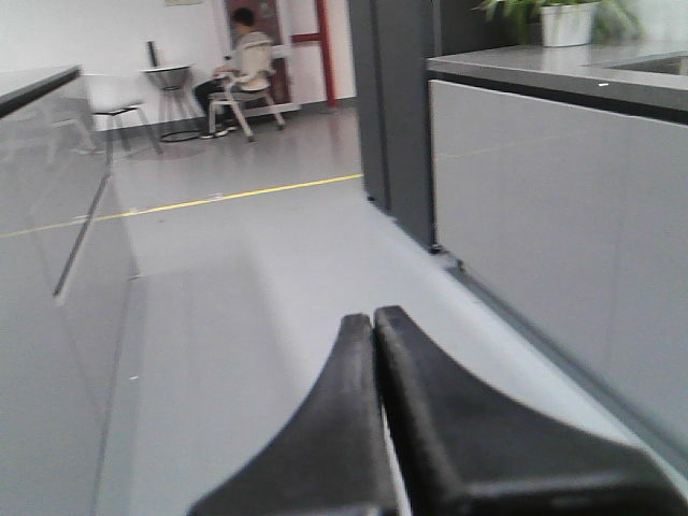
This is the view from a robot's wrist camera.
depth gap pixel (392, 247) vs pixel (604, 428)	1.01 meters
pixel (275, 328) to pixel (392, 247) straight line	0.73 meters
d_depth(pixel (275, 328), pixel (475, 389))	1.68 meters
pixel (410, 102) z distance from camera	2.12 meters
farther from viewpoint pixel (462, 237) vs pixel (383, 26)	pixel (383, 26)
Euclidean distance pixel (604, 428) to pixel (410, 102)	1.34 meters
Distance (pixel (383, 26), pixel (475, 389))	2.34 meters
